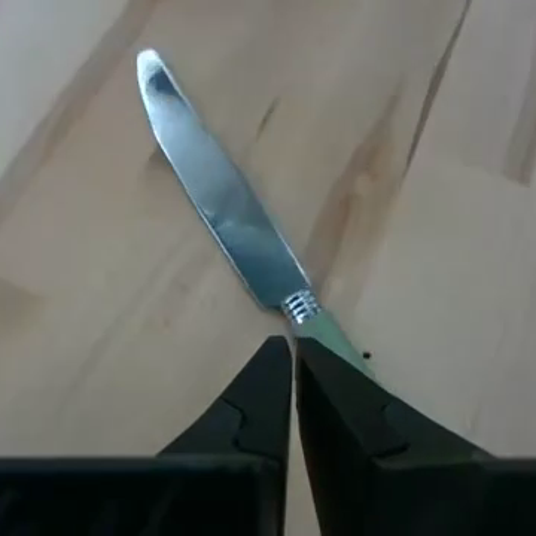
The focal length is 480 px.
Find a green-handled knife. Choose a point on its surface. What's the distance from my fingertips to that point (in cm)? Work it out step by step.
Where the fingertips would meet: pixel (293, 356), depth ≈ 11.0 cm
Green-handled knife: pixel (222, 210), depth ≈ 16.8 cm
Ahead = object depth - fingertip depth = 16.8 - 11.0 = 5.8 cm
Right of the fingertips ≈ -1.9 cm
Down from the fingertips ≈ -4.0 cm
Total distance = √(ahead² + right² + down²) = √(5.8² + (-1.9)² + (-4.0)²) = 7.3 cm
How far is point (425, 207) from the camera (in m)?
0.173
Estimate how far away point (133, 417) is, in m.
0.145
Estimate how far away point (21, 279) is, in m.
0.158
